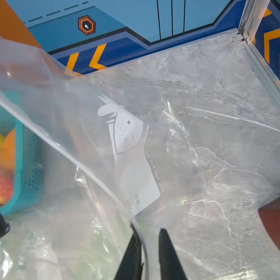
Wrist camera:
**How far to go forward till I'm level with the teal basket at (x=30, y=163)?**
21.3 centimetres

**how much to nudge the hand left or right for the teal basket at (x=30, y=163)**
24.2 centimetres left

